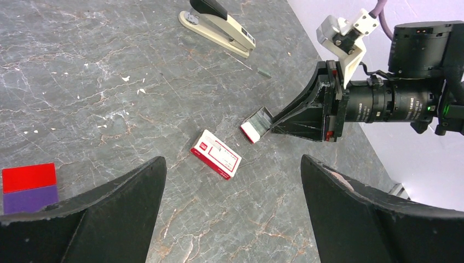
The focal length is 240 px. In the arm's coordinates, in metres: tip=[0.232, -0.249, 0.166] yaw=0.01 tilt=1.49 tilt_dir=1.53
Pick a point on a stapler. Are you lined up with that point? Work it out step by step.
Stapler: pixel (207, 13)
Where the gripper would land if it went straight down: (154, 215)
Error right in the image ≈ 0.011 m
Error up in the image ≈ 0.326 m
Image right, in the arm's axes = (cos(yaw), sin(yaw)) = (cos(0.01), sin(0.01)) = (1.000, 0.010)
Image up, in the arm's axes = (-sin(yaw), cos(yaw)) = (-0.010, 1.000)
Move = error right × image right + error up × image up = 0.011 × (1.000, 0.010) + 0.326 × (-0.010, 1.000) = (0.008, 0.326) m
Target = tip + move = (0.232, -0.249) + (0.008, 0.326) = (0.240, 0.077) m
Distance to move = √(0.008² + 0.326²) = 0.326 m
Lined up (within 0.02 m)? 0.326 ≥ 0.02, so no
